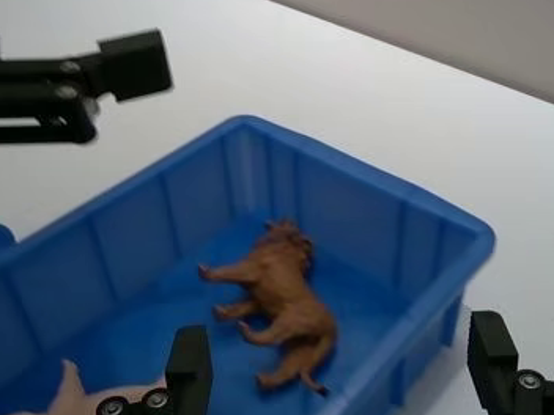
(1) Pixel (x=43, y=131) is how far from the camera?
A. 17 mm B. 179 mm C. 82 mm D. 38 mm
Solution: B
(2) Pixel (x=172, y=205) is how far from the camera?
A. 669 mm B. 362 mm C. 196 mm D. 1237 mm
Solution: B
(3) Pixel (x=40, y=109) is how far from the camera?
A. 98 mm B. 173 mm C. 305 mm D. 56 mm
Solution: B
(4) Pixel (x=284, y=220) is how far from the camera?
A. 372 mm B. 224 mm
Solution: A
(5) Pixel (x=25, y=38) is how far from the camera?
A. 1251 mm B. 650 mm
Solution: B
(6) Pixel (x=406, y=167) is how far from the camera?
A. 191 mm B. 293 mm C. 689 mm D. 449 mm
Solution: D
